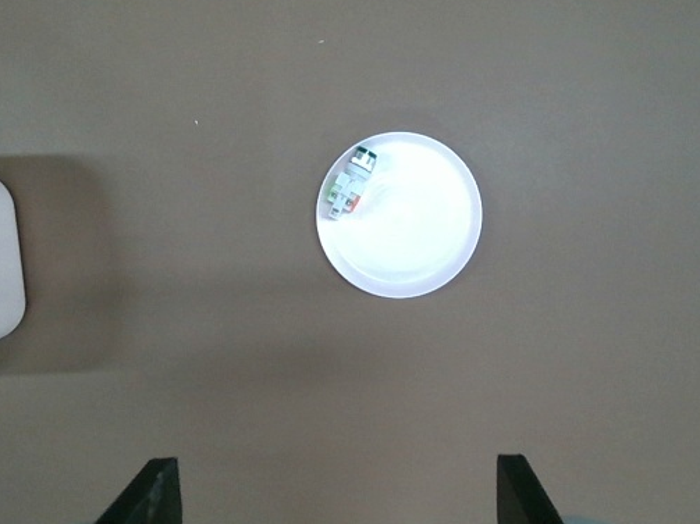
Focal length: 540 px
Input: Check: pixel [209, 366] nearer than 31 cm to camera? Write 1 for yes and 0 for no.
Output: 0
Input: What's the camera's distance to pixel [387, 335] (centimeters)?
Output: 63.0
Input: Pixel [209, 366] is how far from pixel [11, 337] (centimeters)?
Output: 24.3
